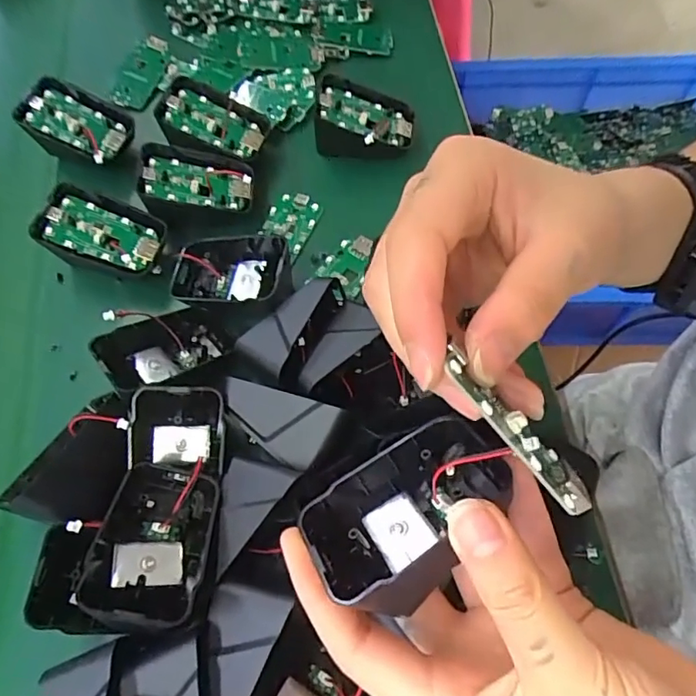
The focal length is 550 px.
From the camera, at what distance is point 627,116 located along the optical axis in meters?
0.827

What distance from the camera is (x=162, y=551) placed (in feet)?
0.802

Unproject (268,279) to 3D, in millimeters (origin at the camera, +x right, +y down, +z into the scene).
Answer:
(-46, -39, 315)

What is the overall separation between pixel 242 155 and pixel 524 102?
1.989 ft

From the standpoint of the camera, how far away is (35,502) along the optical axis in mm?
249

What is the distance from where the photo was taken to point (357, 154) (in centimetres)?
38.8

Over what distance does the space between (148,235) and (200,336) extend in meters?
0.072

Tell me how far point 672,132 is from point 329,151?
0.643 meters

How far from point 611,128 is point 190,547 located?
0.854 meters

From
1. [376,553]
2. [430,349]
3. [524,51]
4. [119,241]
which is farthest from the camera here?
[524,51]

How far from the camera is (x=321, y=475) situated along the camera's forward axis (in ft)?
0.850

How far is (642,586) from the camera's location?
31.0 cm

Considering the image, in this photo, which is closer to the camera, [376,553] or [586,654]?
[586,654]

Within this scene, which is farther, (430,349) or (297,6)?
(297,6)

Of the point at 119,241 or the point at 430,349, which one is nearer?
the point at 430,349

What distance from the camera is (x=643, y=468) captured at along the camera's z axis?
1.099 ft

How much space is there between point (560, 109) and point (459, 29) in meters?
0.324

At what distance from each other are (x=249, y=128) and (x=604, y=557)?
0.337 m

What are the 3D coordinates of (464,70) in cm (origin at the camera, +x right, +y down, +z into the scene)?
(16.6, -39.4, 78.2)

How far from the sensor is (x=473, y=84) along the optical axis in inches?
31.37

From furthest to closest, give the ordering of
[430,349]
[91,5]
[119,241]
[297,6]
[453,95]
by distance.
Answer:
[91,5] > [297,6] > [453,95] > [119,241] > [430,349]

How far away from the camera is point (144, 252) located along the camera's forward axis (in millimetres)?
331

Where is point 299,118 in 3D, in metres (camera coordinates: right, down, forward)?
(-0.035, -0.167, 0.399)
